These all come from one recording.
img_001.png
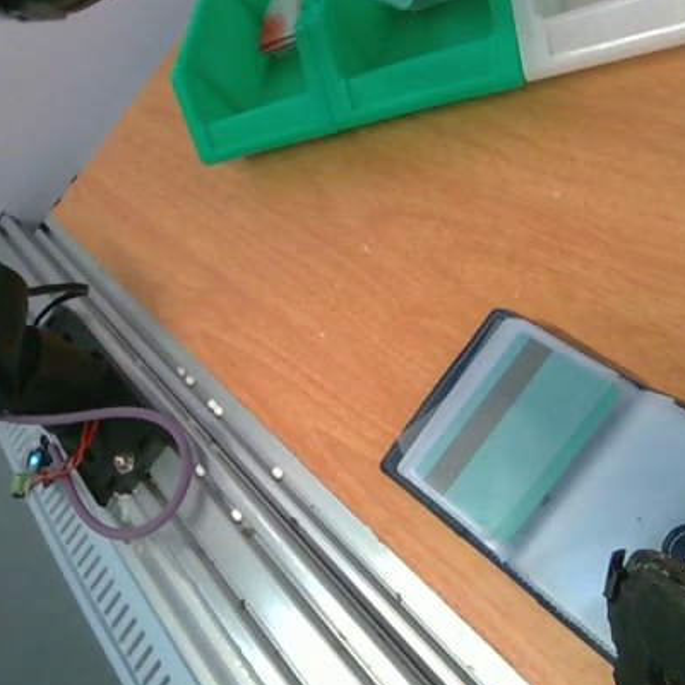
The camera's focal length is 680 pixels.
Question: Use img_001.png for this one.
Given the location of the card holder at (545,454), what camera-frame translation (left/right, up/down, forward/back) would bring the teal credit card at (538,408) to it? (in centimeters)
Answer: 0.0 to the right, 2.0 down, 0.8 back

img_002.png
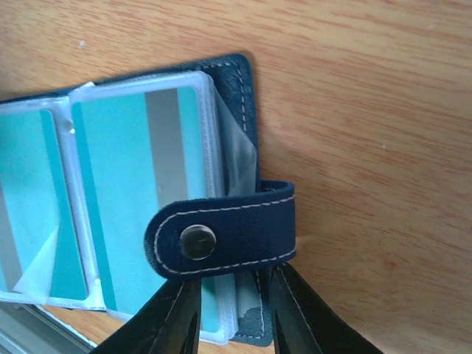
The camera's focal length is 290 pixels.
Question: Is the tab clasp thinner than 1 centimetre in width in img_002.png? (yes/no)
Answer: No

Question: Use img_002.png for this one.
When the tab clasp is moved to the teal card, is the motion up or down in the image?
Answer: up

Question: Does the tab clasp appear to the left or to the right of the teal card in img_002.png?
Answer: right

